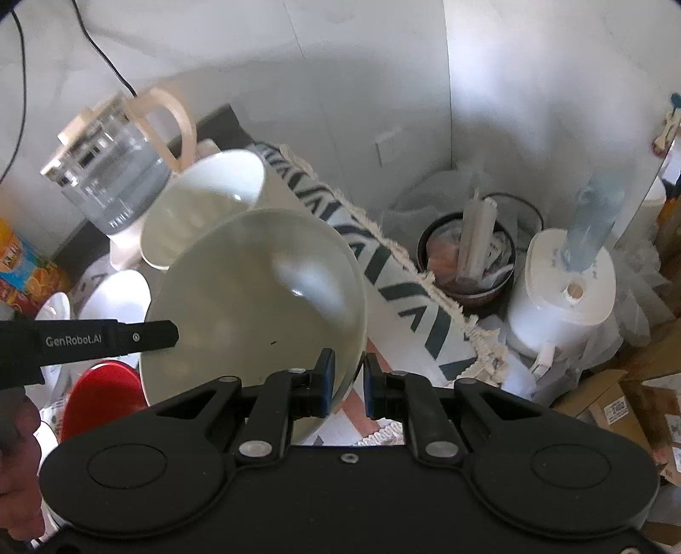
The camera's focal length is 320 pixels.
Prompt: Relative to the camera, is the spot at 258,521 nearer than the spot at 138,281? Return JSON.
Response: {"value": true}

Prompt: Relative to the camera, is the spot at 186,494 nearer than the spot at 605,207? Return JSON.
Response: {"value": true}

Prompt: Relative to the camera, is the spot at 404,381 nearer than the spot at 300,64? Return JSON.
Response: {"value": true}

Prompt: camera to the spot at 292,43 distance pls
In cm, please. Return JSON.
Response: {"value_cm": 46.5}

